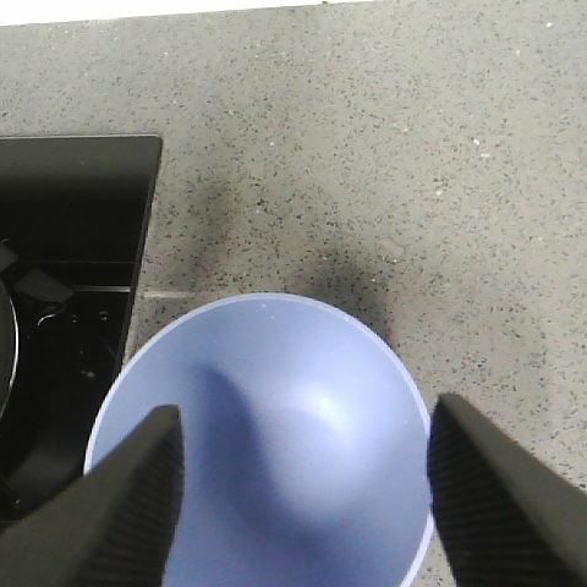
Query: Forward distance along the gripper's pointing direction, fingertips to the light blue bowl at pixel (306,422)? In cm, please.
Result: approx. 16.9 cm
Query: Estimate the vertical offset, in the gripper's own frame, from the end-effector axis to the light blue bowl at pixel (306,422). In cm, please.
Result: down: 10.8 cm
